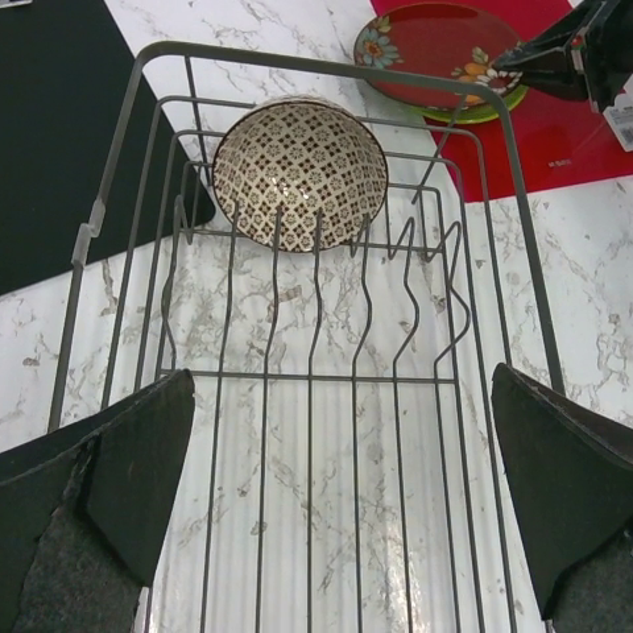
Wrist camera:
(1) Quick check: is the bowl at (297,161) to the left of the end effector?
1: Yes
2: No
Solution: 1
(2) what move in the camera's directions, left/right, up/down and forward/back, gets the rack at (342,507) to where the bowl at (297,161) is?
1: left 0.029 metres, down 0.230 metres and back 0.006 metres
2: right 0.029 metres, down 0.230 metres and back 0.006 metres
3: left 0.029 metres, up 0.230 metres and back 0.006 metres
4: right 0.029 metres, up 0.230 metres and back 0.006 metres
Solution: 3
